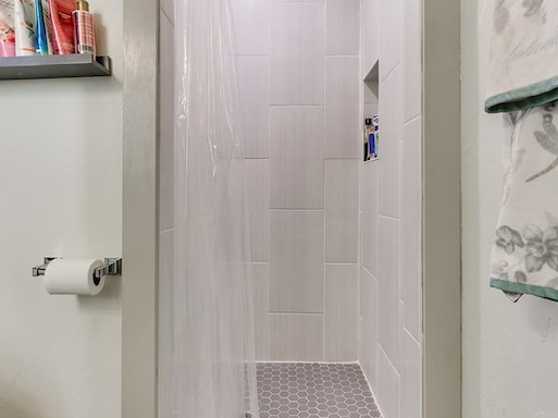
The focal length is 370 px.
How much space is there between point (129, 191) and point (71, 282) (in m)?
0.24

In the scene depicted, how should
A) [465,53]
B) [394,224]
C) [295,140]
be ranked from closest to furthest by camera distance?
[465,53], [394,224], [295,140]

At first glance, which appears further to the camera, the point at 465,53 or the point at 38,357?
the point at 38,357

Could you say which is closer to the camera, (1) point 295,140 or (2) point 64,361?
(2) point 64,361

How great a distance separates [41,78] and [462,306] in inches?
44.6

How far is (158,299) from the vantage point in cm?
86

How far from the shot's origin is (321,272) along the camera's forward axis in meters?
1.85

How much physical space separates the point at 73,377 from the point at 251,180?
1100 mm

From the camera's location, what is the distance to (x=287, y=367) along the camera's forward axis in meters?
1.79

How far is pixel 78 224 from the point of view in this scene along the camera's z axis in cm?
91

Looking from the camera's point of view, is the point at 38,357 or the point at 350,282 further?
the point at 350,282

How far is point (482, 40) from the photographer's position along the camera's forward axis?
0.72 meters

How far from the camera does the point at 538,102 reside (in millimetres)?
480

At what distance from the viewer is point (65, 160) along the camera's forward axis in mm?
906

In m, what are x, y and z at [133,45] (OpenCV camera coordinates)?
(-0.33, -0.37, 0.81)

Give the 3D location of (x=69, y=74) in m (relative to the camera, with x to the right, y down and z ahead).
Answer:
(-0.50, -0.32, 0.87)

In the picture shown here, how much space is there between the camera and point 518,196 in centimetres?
52

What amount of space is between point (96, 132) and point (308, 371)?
4.56ft

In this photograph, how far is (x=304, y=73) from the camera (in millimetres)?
1811

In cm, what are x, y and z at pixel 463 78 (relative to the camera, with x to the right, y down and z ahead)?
(41, -29, 79)

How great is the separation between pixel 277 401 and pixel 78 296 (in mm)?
895

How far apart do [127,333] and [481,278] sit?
0.78 meters

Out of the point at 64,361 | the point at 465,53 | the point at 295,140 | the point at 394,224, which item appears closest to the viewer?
the point at 465,53
